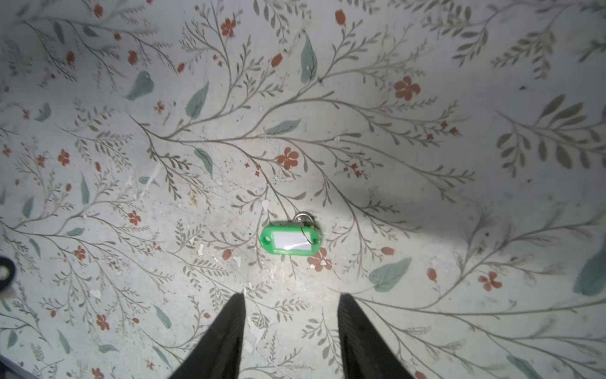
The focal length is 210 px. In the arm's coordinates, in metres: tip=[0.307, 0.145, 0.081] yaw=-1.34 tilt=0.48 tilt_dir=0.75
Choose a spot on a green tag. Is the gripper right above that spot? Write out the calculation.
Green tag: at (291, 240)
Going straight down, the gripper lands at: (312, 252)
Offset right in the image ~ -0.016 m
Offset up in the image ~ 0.008 m
Image right, in the arm's axes = (cos(yaw), sin(yaw)) = (cos(-1.34), sin(-1.34)) = (0.229, -0.973)
Image up, in the arm's axes = (-sin(yaw), cos(yaw)) = (0.973, 0.229)
Move = offset right * image right + offset up * image up = -0.016 * (0.229, -0.973) + 0.008 * (0.973, 0.229) = (0.004, 0.017) m
New position = tip + move = (0.307, 0.145) + (0.004, 0.017) = (0.311, 0.162) m
Distance to move = sqrt(0.004**2 + 0.017**2) = 0.017 m
Lined up (within 0.02 m)? 0.017 < 0.02, so yes
